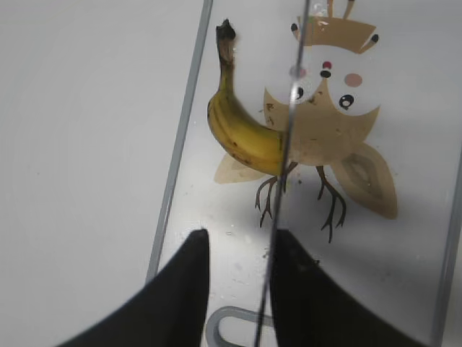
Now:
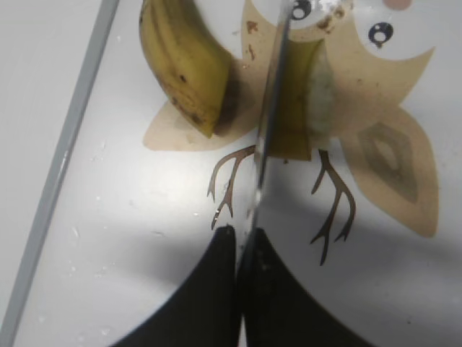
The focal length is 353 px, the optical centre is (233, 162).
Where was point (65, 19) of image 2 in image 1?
[163, 115]
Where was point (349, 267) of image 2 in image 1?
[346, 242]
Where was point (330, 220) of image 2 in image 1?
[331, 215]
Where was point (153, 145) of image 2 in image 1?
[220, 181]
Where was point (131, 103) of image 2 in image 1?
[205, 158]
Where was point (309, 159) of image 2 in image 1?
[313, 179]
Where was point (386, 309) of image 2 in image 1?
[373, 266]
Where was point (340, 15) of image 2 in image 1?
[320, 94]
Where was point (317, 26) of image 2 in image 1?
[308, 101]
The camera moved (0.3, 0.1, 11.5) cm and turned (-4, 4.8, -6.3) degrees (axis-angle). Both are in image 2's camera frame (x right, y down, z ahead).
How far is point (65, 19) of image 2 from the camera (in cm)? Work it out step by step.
Same point in image 1: (163, 115)
Lens distortion: small
Corrected for the turn = (163, 115) rotated by (4, -4.8, 6.3) degrees = (138, 79)
Parallax in x = 138 - 65 = 73 px
Pixels from centre = 138 - 233 = -95 px
Depth = (focal length · move right - pixels from centre · move ahead) / parallax = (353 · 0.3 - (-95) · 11.5) / 73 = (105.9 - (-1092.5)) / 73 = 1198.4 / 73 = 16.4 cm
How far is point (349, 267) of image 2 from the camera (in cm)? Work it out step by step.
Same point in image 1: (346, 242)
Lens distortion: small
Corrected for the turn = (346, 242) rotated by (4, -4.8, 6.3) degrees = (305, 225)
Parallax in x = 305 - 349 = -44 px
Pixels from centre = 305 - 233 = 72 px
Depth = (focal length · move right - pixels from centre · move ahead) / parallax = (353 · 0.3 - 72 · 11.5) / (-44) = (105.9 - 828) / (-44) = -722.1 / (-44) = 16.4 cm
